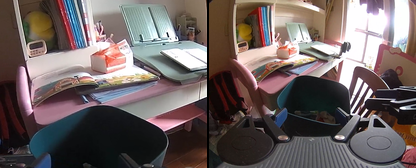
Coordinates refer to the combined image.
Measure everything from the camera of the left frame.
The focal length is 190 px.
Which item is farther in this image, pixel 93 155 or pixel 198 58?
pixel 198 58

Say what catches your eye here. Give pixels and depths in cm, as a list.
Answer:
- pink desk [139, 96]: 52.1 cm
- green book stand [164, 43]: 95.1 cm
- tissue box [112, 58]: 63.4 cm

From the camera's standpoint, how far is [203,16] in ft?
3.577

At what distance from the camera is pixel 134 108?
531 millimetres

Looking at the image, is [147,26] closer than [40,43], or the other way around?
[40,43]

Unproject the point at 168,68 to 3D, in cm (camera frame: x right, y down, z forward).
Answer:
(23.0, -5.9, 64.0)

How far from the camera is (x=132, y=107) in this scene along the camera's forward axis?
52.5cm

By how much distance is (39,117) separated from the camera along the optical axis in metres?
0.444

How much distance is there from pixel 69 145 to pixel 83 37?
48.3 cm

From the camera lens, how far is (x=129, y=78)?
575 millimetres

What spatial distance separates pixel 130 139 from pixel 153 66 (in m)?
0.342

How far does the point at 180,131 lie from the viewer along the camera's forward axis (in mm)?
1471

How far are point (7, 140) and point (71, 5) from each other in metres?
0.708

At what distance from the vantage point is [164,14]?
1.019 m

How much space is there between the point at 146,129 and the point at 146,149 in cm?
4.5

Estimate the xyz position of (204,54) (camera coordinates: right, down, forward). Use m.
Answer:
(0.457, -0.149, 0.757)

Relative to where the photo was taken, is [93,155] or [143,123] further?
[93,155]

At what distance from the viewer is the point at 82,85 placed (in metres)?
0.542
